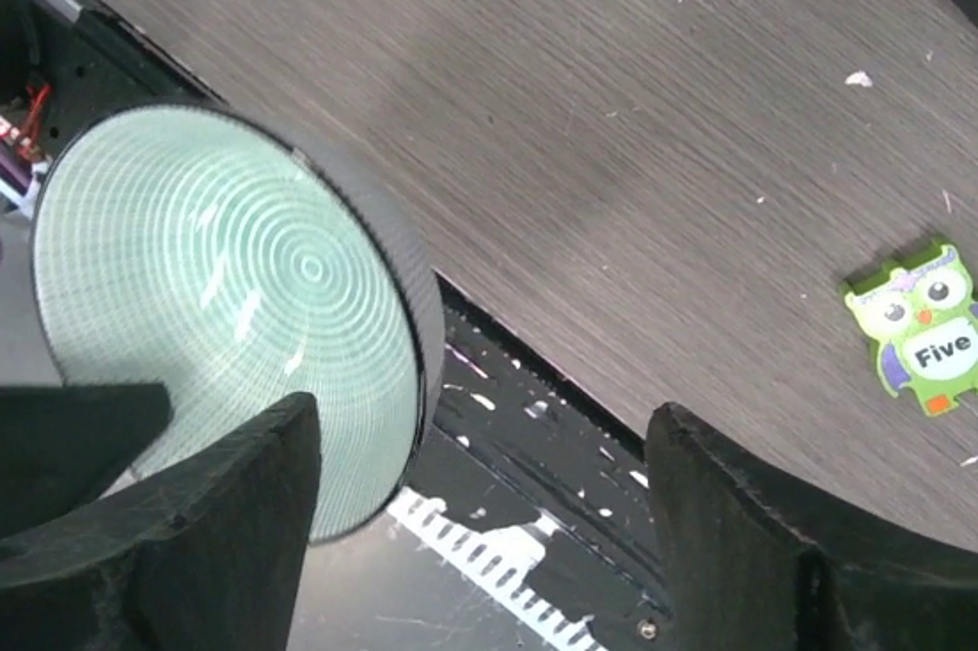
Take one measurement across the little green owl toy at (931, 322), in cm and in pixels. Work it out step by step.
Actual span ≈ 6.4 cm
Opposite edges: (904, 262), (962, 392)
Apparent span = √((962 - 904)² + (392 - 262)²) = 142 px
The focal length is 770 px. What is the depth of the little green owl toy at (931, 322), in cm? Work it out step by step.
Distance = focal length · actual span / apparent span = 770 · 6.4 / 142 = 34.7 cm
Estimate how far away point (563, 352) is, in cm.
39.4
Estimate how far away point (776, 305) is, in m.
0.359
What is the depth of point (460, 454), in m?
0.424
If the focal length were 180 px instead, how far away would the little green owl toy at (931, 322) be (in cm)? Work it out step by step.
Distance = focal length · actual span / apparent span = 180 · 6.4 / 142 = 8.1 cm
